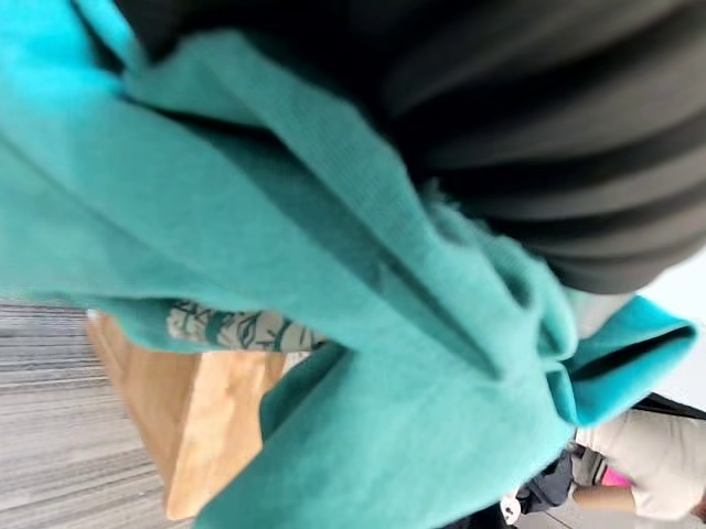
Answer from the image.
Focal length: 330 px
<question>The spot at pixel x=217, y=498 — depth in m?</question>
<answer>Looks like 0.086 m.</answer>
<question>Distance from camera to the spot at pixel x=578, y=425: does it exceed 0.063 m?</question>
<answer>Yep.</answer>
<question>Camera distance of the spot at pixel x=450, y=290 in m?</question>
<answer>Depth: 0.067 m.</answer>
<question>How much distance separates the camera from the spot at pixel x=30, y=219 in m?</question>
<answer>Maybe 0.079 m.</answer>
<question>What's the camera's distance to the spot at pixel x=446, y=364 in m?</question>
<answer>0.075 m.</answer>
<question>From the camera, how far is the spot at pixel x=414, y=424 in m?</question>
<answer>The camera is 0.082 m from the spot at pixel x=414, y=424.</answer>
